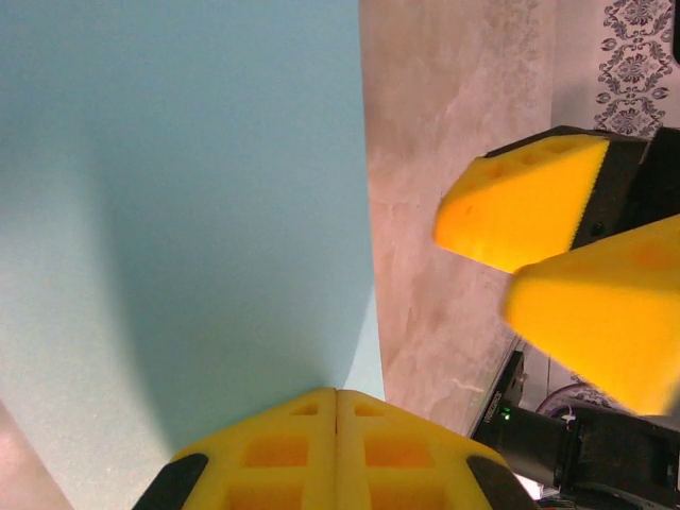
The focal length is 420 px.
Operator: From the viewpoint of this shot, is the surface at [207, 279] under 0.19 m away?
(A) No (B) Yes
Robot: B
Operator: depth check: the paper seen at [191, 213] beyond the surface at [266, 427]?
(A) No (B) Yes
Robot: B
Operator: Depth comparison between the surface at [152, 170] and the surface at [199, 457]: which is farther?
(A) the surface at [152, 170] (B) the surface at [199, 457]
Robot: A
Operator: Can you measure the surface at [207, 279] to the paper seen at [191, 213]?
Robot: 0.02 m.
